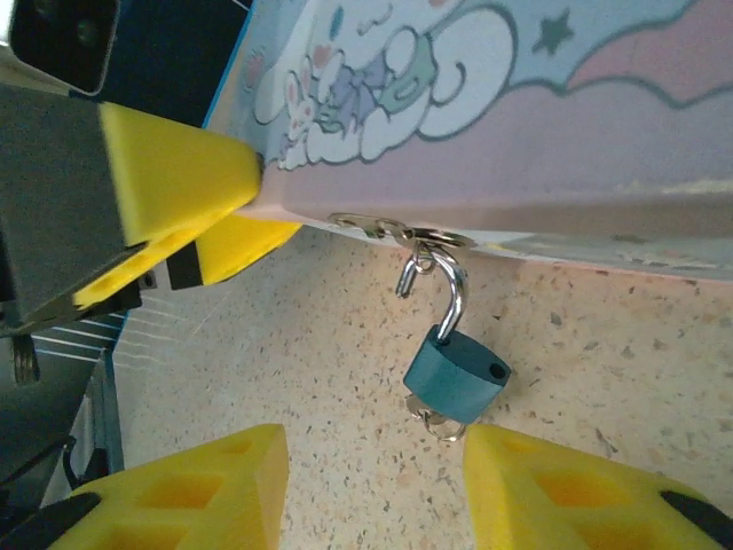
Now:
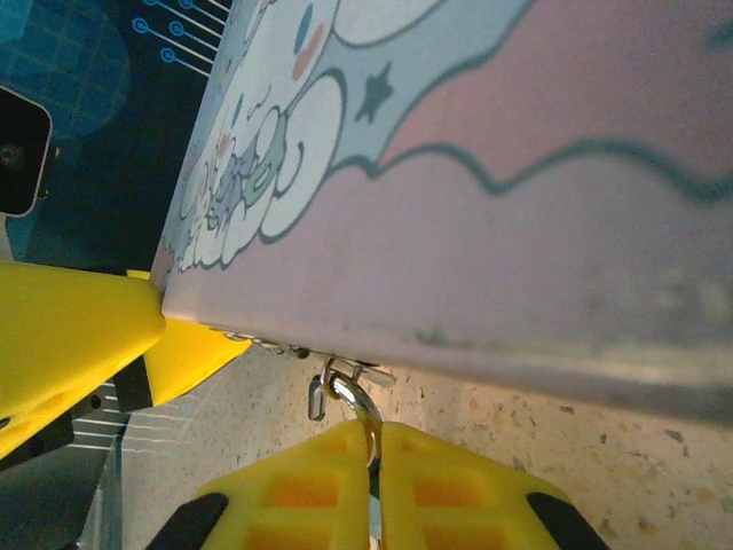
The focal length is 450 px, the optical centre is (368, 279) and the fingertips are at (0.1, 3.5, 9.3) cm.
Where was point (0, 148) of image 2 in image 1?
[77, 24]
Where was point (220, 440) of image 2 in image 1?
[239, 337]
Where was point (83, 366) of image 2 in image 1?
[203, 206]
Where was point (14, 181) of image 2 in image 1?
[84, 57]
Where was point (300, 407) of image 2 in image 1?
[335, 297]
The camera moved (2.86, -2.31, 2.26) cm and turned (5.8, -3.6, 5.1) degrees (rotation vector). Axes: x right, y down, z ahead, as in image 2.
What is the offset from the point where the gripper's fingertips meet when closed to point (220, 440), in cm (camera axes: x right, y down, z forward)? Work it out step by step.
Match in image 1: (239, 337)
Lens distortion: small
With the camera's turn undone = (239, 337) rotated by (-5.8, 3.6, -5.1) degrees = (275, 393)
Disparity in x = 275 − 220 = 55 px
Pixels from centre = 275 − 368 = -93 px
Depth = (focal length × move right − pixels from centre × move ahead) / disparity = (450 × 2.86 − (-93) × 2.26) / 55 = (1287 − (-210.18)) / 55 = 1497.18 / 55 = 27.2 cm
Right of the camera = (x − centre x) × depth / focal length = (220 − 368) × 27.2 / 450 = -8.9 cm
Down from the camera = (y − centre y) × depth / focal length = (440 − 279) × 27.2 / 450 = 9.7 cm
Offset = (right, down, depth) − fingertips = (-8.9, 9.7, 27.2) − (0.1, 3.5, 9.3) = (-9.0, 6.2, 17.9) cm
Between the fingers? no
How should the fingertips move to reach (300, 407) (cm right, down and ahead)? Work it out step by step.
Match in image 1: (335, 297)
Lens distortion: small
With the camera's turn undone = (335, 297) rotated by (-5.8, 3.6, -5.1) degrees = (367, 344)
Disparity in x = 367 − 300 = 67 px
Pixels from centre = 367 − 368 = -1 px
Depth = (focal length × move right − pixels from centre × move ahead) / disparity = (450 × 2.86 − (-1) × 2.26) / 67 = (1287 − (-2.26)) / 67 = 1289.26 / 67 = 19.2 cm
Right of the camera = (x − centre x) × depth / focal length = (300 − 368) × 19.2 / 450 = -2.9 cm
Down from the camera = (y − centre y) × depth / focal length = (407 − 279) × 19.2 / 450 = 5.5 cm
Offset = (right, down, depth) − fingertips = (-2.9, 5.5, 19.2) − (0.1, 3.5, 9.3) = (-3.0, 2.0, 9.9) cm
Between the fingers? no
